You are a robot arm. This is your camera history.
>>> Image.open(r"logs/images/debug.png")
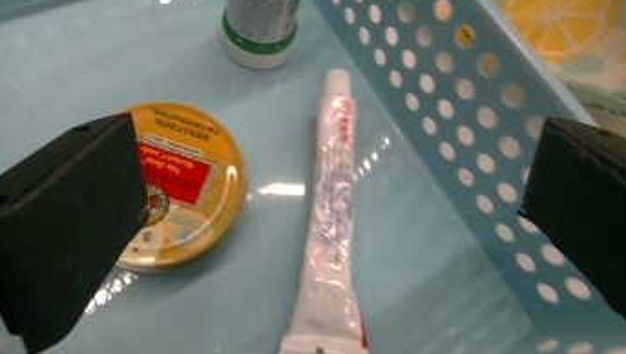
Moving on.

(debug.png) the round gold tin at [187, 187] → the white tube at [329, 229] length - 2.4 in.
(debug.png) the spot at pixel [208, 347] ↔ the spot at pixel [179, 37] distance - 6.2 in.
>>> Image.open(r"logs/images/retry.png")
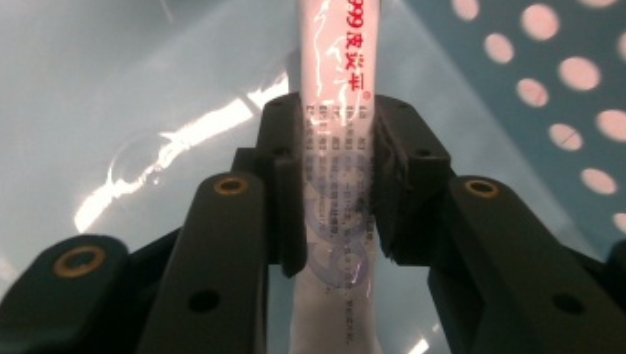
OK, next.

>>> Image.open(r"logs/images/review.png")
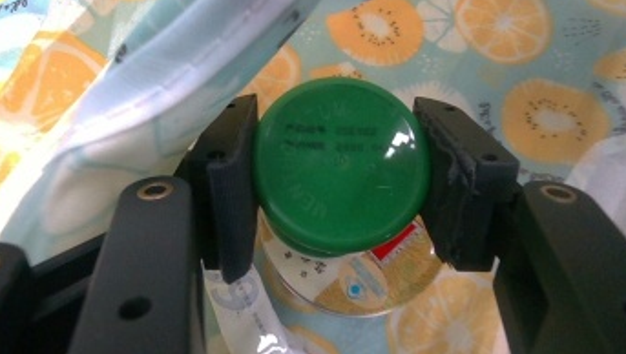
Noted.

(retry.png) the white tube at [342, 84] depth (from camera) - 3.3 in.
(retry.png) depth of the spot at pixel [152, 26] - 4.7 in.
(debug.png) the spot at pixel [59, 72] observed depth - 7.7 in.
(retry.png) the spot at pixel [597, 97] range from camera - 3.6 in.
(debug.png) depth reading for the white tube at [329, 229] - 6.5 in.
